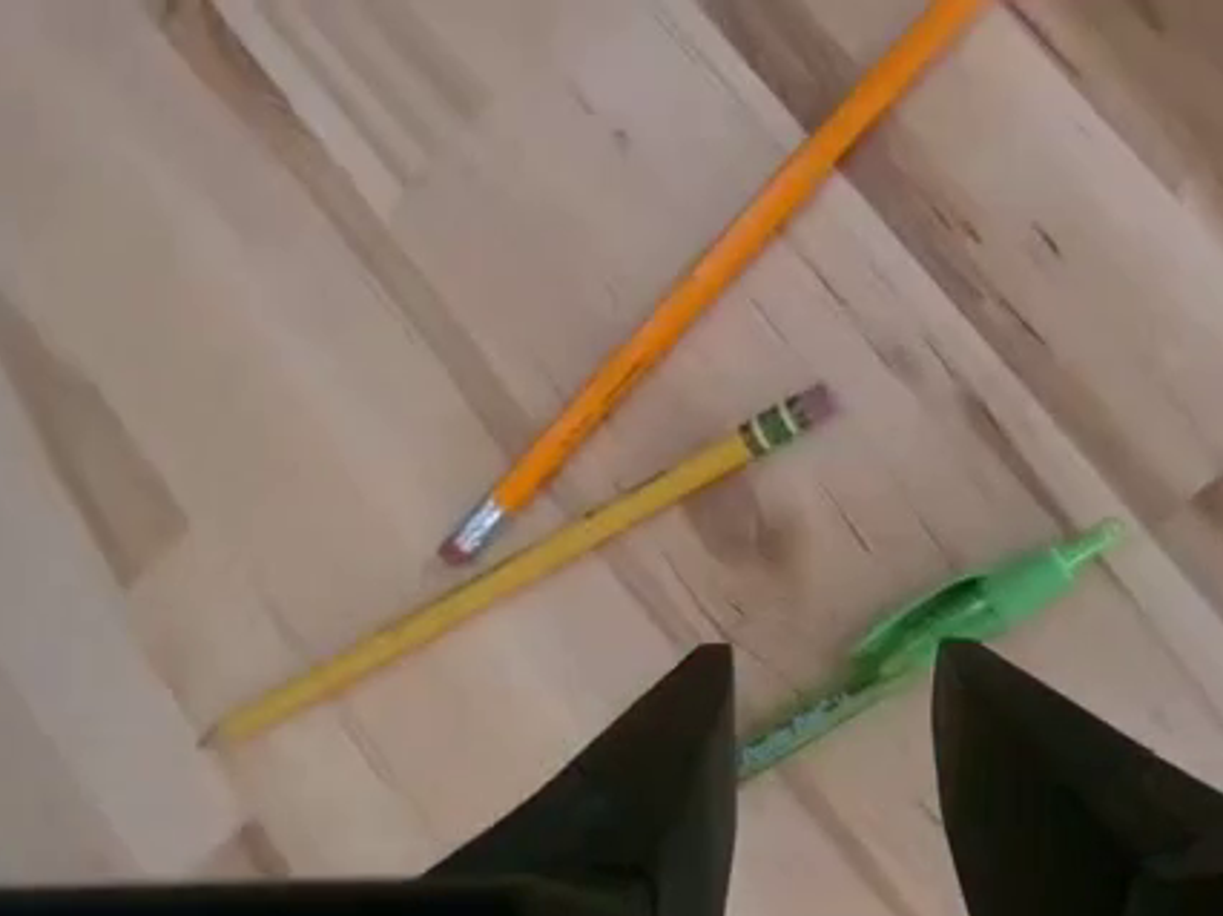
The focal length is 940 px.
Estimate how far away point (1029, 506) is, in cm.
18.9
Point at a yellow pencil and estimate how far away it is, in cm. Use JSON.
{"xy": [785, 420], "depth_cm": 19.6}
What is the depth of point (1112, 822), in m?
0.06
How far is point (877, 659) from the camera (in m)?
0.20
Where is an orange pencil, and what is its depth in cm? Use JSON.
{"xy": [802, 182], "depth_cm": 19.2}
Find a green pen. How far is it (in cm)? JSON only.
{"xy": [1006, 592], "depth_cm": 18.4}
